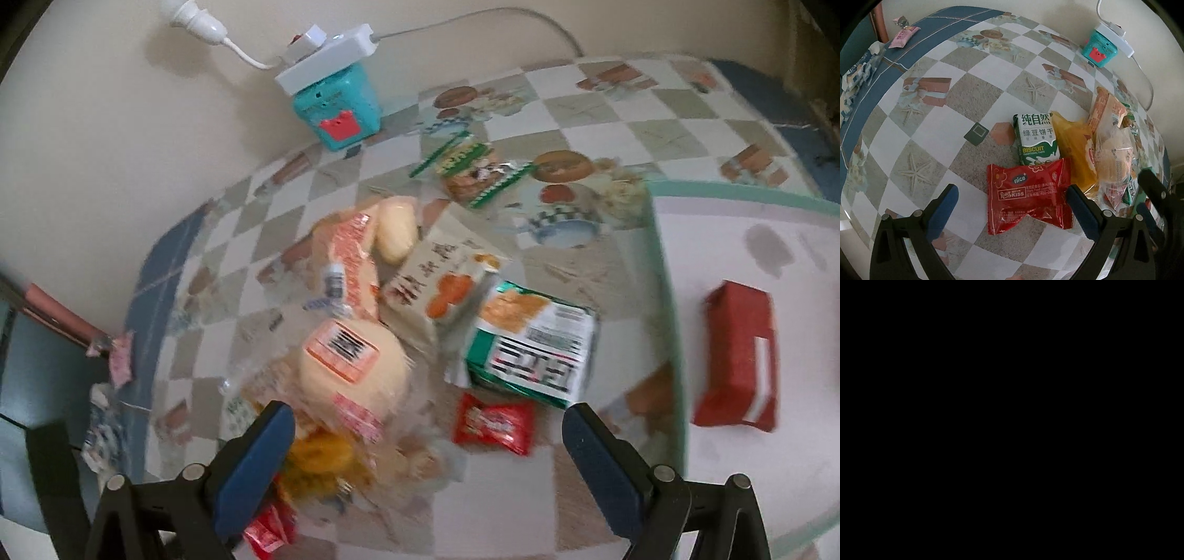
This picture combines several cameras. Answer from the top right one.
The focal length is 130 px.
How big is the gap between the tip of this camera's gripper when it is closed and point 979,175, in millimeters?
36

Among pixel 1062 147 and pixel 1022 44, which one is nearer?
pixel 1062 147

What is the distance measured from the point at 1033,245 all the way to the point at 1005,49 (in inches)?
12.26

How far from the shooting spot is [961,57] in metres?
0.173

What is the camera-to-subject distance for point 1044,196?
0.108m

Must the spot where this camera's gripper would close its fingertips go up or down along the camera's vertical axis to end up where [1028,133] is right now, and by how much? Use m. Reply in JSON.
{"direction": "up", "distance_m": 0.050}

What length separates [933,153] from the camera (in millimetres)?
133

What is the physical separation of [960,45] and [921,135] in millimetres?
188

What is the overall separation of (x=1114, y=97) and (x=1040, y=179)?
0.185 metres

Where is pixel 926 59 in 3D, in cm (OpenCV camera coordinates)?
(-15.3, -15.8, 16.0)

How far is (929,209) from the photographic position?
0.221 feet

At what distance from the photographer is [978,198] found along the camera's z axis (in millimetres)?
131

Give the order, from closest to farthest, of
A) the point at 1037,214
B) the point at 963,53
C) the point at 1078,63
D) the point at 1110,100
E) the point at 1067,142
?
the point at 1037,214
the point at 1067,142
the point at 1110,100
the point at 963,53
the point at 1078,63

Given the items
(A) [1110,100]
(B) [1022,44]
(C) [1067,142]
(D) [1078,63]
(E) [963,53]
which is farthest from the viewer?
(D) [1078,63]

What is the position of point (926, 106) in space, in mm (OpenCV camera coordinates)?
(-113, -56, 143)

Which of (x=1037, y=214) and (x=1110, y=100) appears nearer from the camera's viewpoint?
(x=1037, y=214)

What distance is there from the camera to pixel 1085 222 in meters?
0.071

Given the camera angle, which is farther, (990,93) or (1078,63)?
(1078,63)

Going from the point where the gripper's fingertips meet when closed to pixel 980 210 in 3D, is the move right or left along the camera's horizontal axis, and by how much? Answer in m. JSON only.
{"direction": "left", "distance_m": 0.033}

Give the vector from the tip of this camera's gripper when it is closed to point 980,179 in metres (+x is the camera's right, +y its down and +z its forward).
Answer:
(-0.033, -0.001, 0.007)

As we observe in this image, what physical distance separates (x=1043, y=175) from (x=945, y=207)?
85mm

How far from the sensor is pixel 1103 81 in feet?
0.785

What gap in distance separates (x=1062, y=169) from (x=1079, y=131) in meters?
0.047

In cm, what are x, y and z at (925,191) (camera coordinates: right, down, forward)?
(-9.7, 4.9, 12.0)

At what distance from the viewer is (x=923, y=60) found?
0.159 meters

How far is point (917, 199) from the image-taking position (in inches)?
4.53

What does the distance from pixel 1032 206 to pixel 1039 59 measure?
0.783ft
